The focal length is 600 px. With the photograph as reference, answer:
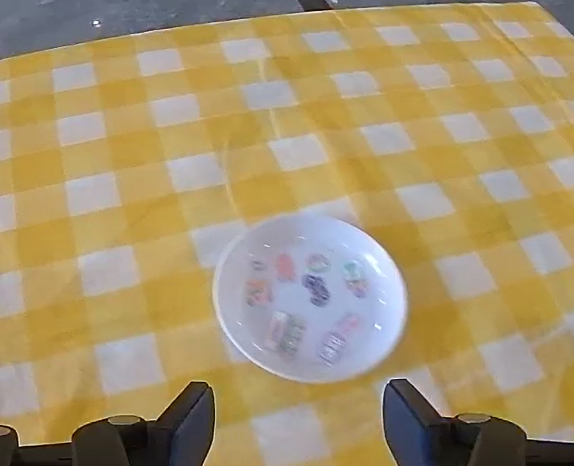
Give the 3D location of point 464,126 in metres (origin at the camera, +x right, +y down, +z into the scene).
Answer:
(0.125, -0.076, 0.407)

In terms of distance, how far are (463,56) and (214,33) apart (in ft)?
0.657

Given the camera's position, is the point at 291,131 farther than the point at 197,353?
Yes

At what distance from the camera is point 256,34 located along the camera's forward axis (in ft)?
1.444

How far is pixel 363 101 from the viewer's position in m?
0.407

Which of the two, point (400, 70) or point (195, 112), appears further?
point (400, 70)

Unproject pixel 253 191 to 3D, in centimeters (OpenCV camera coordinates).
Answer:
(-1.9, -2.4, 34.7)

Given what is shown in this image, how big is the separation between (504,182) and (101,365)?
275 mm

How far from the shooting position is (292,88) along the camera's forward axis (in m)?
0.404

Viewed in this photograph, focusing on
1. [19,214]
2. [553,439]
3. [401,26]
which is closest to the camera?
[553,439]

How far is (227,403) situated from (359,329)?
0.251 feet

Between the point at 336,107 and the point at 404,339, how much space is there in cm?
17.4

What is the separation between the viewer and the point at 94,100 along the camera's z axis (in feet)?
1.241

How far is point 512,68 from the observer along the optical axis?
460 mm

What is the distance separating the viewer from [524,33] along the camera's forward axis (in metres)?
0.499

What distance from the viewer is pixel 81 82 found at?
387mm

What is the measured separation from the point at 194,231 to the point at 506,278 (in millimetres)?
180

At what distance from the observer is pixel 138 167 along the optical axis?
347mm

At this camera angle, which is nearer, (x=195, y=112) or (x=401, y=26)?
(x=195, y=112)

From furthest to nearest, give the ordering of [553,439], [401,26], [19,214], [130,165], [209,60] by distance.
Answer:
[401,26], [209,60], [130,165], [19,214], [553,439]

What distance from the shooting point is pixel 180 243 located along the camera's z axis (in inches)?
12.58

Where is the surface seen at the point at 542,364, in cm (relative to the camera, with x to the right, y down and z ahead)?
(13.9, 7.1, 30.0)

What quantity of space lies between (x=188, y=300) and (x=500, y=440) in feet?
0.740
